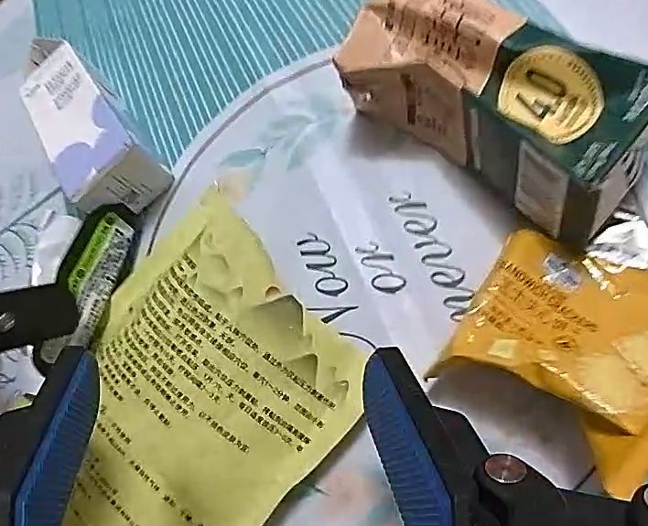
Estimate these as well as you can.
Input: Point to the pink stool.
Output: I don't see a pink stool.
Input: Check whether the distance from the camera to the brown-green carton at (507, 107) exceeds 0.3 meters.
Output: no
